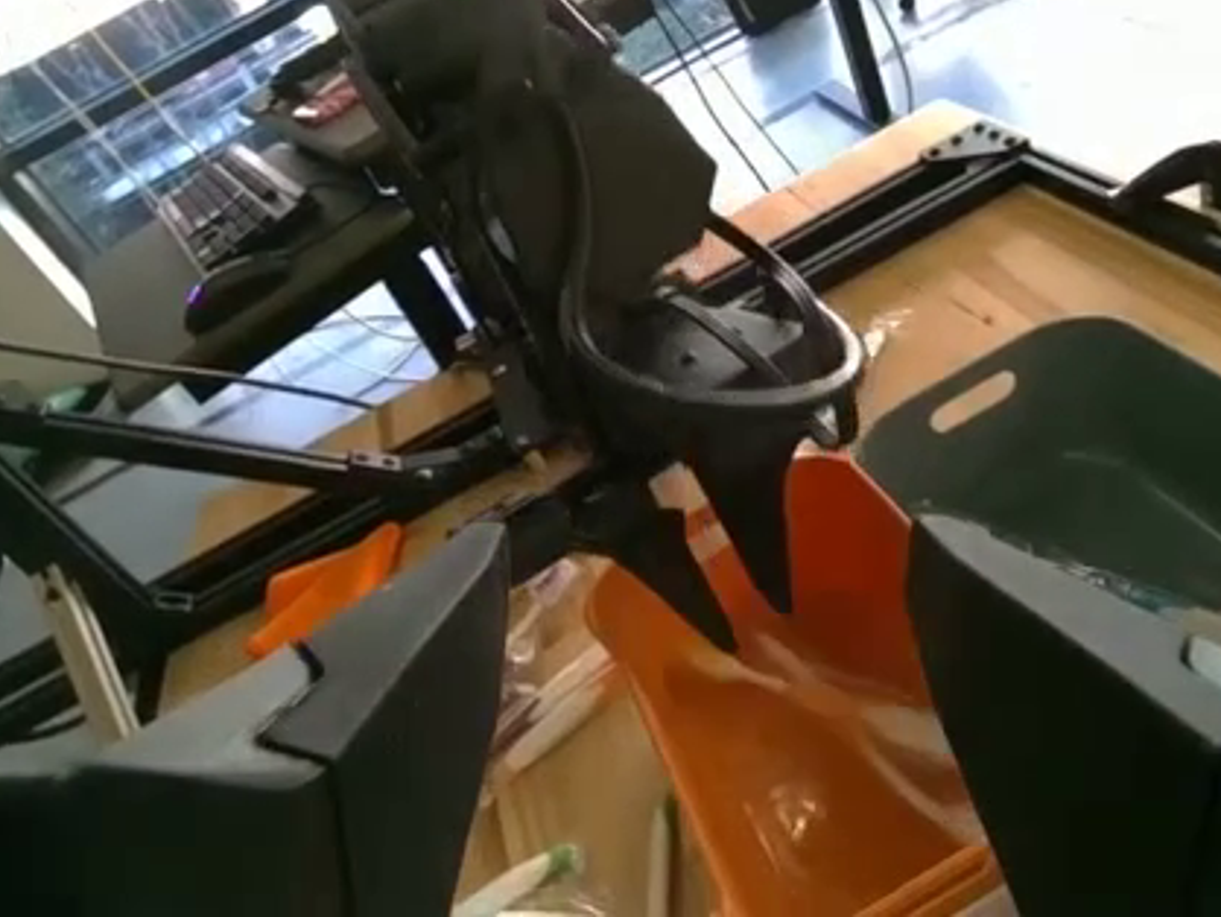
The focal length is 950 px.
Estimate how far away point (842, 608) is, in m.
0.47
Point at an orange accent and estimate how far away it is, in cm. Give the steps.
Position in the image: (314, 591)
Opposite edges: (266, 617), (402, 549)
Span in pixels = √((402 − 266)² + (617 − 549)²) = 152 px
Physical span ≈ 10.2 cm
Depth = focal length × physical span ÷ span in pixels = 950 × 10.2 ÷ 152 = 63.8 cm
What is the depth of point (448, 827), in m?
0.08
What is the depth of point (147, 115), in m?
3.30
